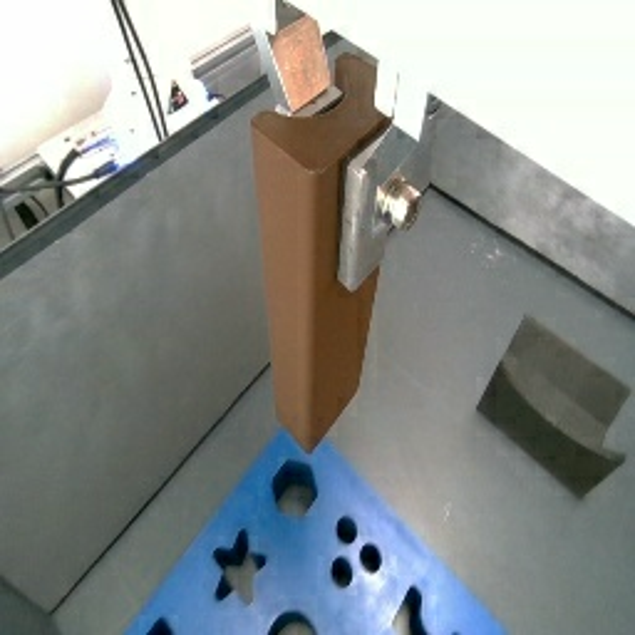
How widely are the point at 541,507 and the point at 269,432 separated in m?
0.292

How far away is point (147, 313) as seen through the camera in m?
0.396

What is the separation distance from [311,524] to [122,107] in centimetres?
51.6

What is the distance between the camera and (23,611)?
33.2 centimetres

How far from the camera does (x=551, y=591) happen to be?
0.360 meters

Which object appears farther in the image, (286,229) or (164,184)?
(164,184)

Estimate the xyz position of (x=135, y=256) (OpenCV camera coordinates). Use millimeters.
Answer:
(-176, -48, 389)

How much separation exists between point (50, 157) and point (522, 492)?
820 mm

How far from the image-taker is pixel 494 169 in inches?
22.93

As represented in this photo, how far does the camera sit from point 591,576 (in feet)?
1.200

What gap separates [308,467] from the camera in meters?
0.372

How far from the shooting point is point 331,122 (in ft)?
0.412

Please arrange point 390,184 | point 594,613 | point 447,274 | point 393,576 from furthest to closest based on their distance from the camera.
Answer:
point 447,274
point 594,613
point 393,576
point 390,184

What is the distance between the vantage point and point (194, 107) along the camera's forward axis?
1.900ft

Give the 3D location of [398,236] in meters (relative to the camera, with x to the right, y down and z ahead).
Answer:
(0.132, -0.094, 0.584)

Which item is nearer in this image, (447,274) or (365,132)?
(365,132)

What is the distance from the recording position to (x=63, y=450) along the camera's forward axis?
0.354 m

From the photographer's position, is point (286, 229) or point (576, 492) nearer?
point (286, 229)

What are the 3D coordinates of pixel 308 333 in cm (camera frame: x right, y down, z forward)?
(-0.1, 0.4, 15.8)

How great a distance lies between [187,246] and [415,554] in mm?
318

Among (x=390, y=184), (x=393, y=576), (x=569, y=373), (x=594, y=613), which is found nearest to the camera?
(x=390, y=184)

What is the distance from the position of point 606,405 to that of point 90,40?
0.911m

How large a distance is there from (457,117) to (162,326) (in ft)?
1.648
